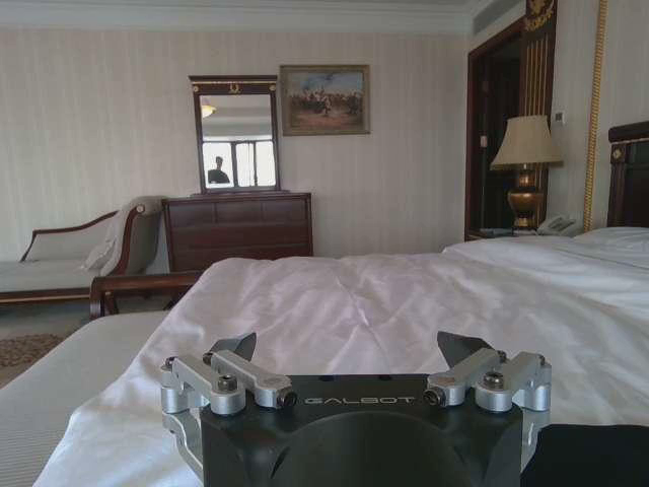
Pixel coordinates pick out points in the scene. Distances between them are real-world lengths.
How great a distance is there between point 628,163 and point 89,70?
3892mm

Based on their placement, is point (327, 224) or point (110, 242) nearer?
point (110, 242)

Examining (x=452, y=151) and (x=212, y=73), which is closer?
(x=212, y=73)

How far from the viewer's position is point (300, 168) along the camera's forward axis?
3675 millimetres

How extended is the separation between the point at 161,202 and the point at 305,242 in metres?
1.168

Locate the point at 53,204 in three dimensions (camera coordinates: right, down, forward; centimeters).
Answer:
(-234.8, -38.3, 340.9)

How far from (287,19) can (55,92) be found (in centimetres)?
204.2

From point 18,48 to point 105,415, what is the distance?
12.788 ft

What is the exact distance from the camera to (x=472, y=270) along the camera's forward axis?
1.371 metres

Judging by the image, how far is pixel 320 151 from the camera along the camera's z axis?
3679 millimetres

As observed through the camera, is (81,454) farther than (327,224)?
No

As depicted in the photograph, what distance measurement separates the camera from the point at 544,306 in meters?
0.992

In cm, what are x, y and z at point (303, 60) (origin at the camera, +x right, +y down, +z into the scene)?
(-20.1, -167.4, 353.5)

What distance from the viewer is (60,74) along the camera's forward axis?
3273 millimetres

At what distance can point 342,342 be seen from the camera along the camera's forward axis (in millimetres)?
816

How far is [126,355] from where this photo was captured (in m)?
1.215

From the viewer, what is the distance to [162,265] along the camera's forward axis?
3.543m
